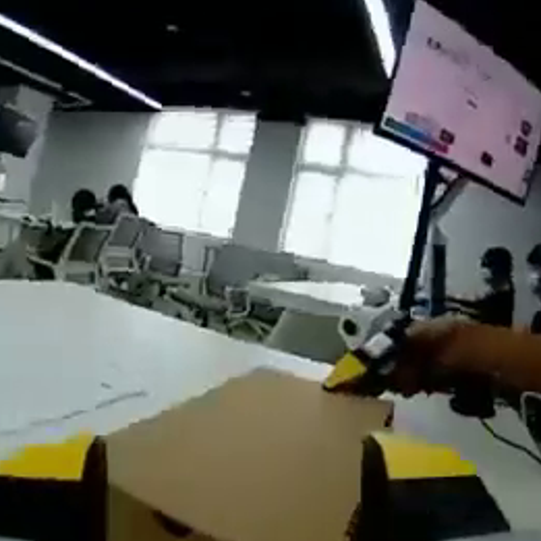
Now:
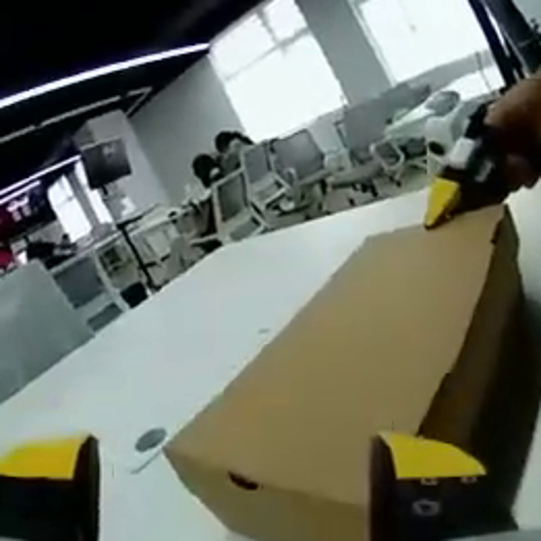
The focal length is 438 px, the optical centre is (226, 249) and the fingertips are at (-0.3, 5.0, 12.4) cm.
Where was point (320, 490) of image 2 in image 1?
out of view
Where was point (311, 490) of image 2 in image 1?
out of view
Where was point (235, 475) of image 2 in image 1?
[164, 516]
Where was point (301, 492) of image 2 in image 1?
out of view
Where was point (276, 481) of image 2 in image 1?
[225, 537]
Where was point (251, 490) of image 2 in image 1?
[178, 536]
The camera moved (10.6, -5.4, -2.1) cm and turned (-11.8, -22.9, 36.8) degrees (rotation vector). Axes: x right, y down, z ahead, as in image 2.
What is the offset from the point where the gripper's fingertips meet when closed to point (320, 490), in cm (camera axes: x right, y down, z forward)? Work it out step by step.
Match in image 1: out of view, so can't triangulate
Depth ~ 16.1 cm
Right of the camera ~ 3.9 cm
Down from the camera ~ 10.1 cm
From the fingertips = (right, down, depth) - fingertips = (3.9, 10.1, 16.1) - (-0.3, 5.0, 12.4) = (4.2, 5.1, 3.7) cm
Between the fingers? no
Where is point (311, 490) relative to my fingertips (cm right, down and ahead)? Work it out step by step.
Match in image 1: out of view, so can't triangulate
Depth ~ 16.3 cm
Right of the camera ~ 3.6 cm
Down from the camera ~ 10.2 cm
From the fingertips = (right, down, depth) - fingertips = (3.6, 10.2, 16.3) - (-0.3, 5.0, 12.4) = (3.9, 5.2, 3.9) cm
Between the fingers? no
